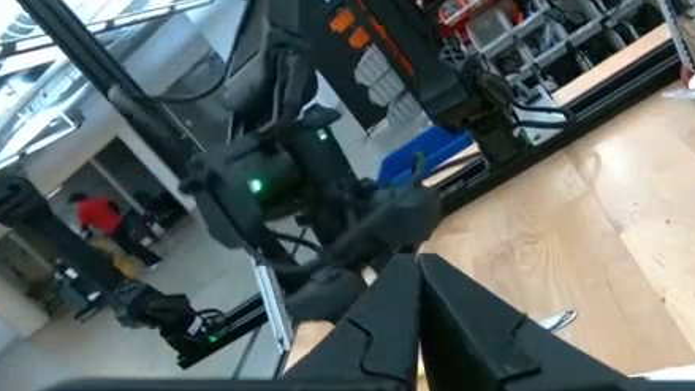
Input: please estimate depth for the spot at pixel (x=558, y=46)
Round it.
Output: Somewhere near 220 centimeters.
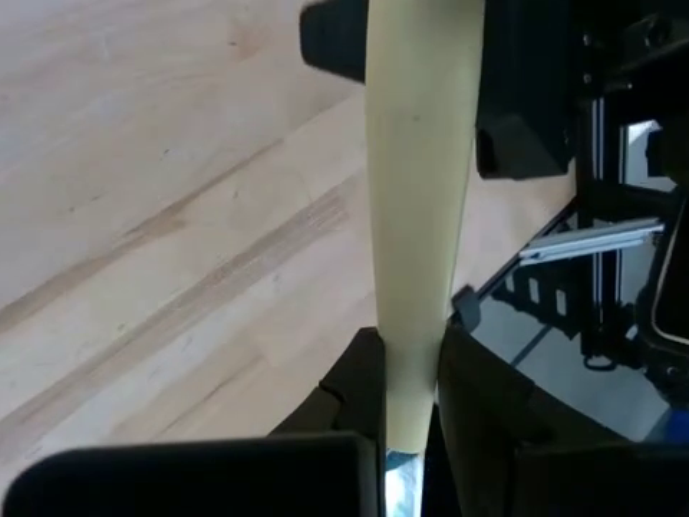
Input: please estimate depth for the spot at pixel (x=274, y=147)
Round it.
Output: Somewhere near 27 centimeters.
